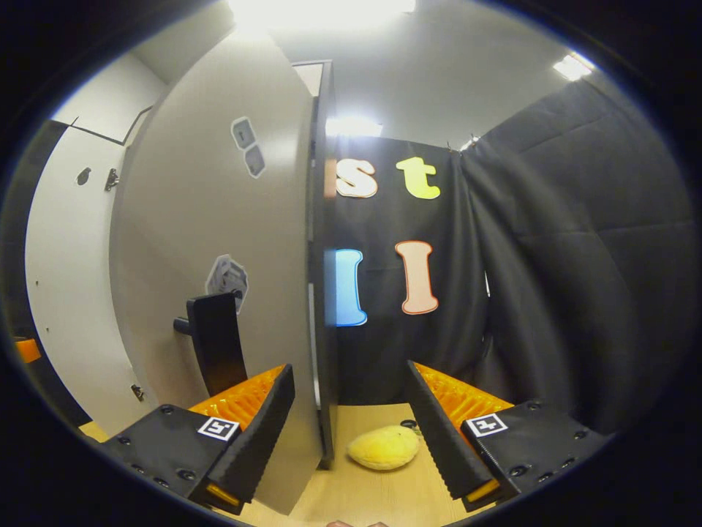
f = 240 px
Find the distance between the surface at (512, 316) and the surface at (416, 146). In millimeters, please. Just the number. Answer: 1029
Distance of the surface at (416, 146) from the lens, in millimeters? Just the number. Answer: 1065
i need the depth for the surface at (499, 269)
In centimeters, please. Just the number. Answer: 78.3
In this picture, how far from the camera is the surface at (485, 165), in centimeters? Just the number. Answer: 84.7
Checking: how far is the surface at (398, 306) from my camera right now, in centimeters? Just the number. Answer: 81.9
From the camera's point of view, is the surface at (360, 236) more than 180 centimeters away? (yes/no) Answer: No
